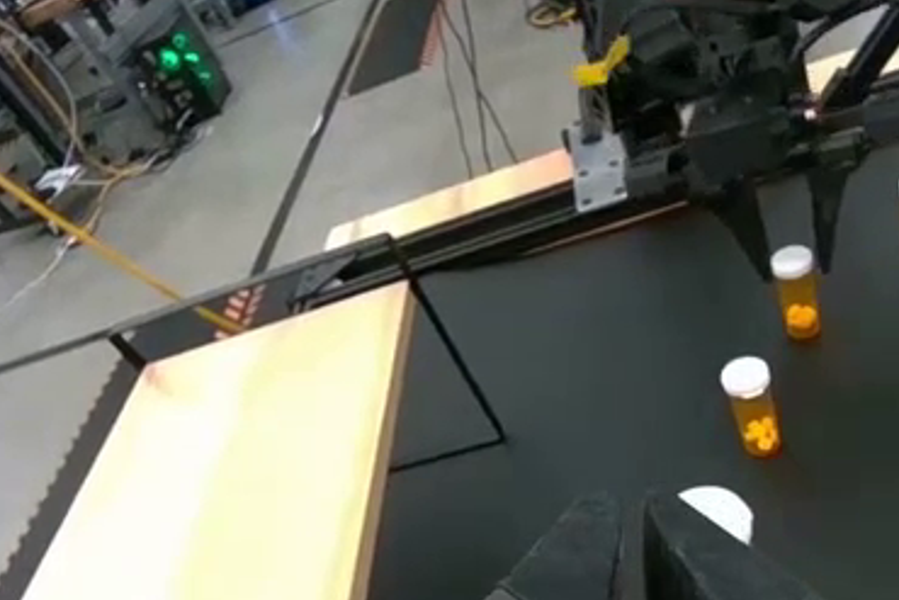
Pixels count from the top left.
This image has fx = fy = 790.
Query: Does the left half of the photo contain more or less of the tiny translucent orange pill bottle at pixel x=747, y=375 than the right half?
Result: less
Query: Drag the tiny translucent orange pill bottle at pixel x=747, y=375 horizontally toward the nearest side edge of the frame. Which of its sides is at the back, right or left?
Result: left
